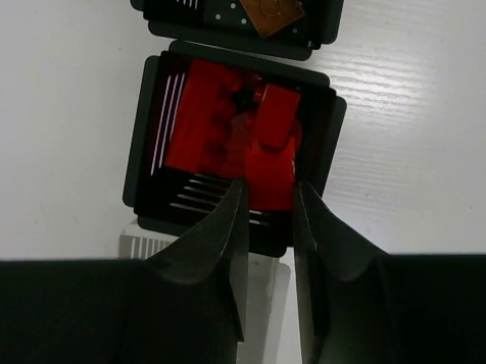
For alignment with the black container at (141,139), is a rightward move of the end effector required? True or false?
false
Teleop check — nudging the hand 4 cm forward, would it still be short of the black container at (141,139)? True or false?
false
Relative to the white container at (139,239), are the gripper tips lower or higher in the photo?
higher
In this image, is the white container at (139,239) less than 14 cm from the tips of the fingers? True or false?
true
